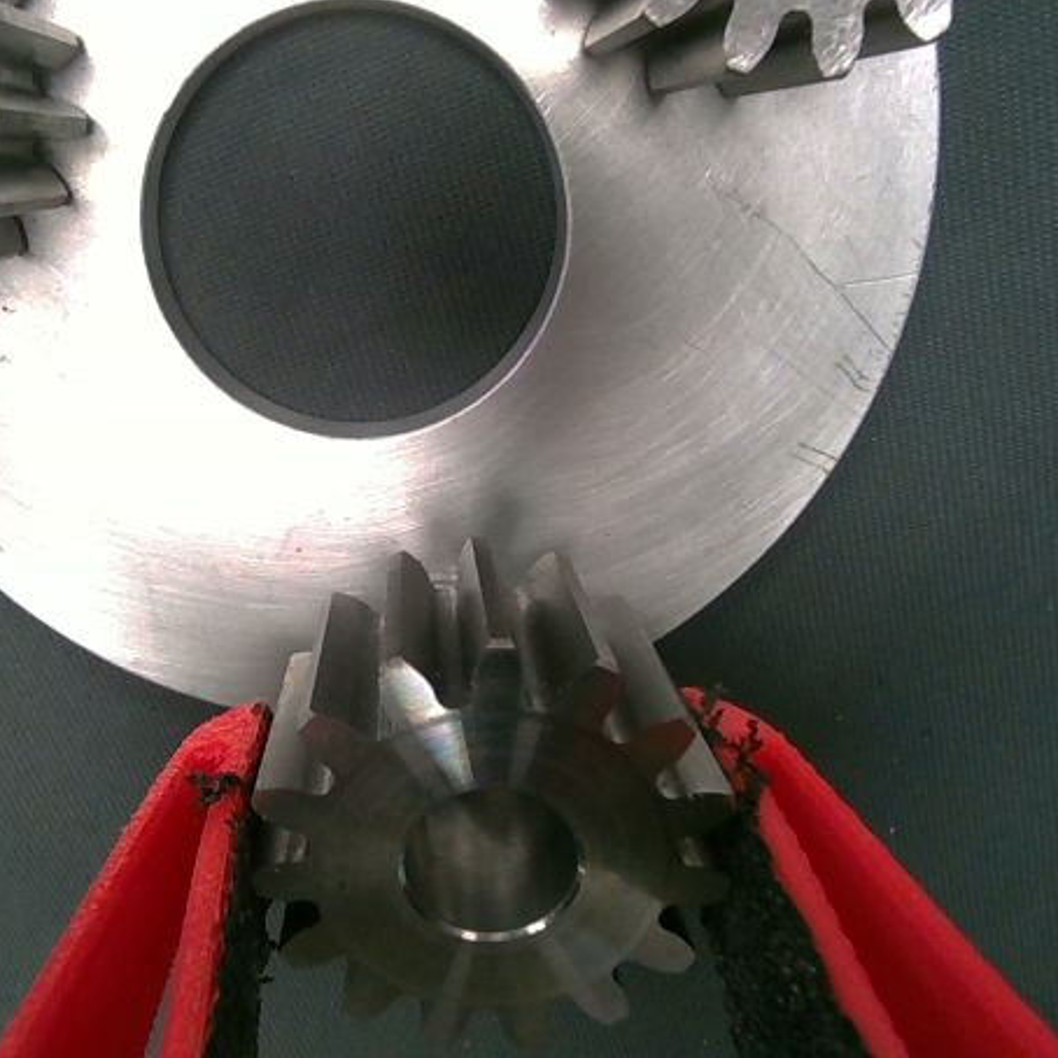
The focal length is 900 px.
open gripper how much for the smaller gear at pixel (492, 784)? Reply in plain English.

Approximately 4.0 centimetres.

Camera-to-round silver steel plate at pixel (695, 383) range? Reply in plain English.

The camera is 11.3 centimetres from the round silver steel plate at pixel (695, 383).

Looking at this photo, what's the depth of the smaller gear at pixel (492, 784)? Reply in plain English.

Roughly 7.4 centimetres from the viewpoint.

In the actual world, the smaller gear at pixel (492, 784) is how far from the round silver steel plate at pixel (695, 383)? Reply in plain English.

About 6.1 centimetres apart.

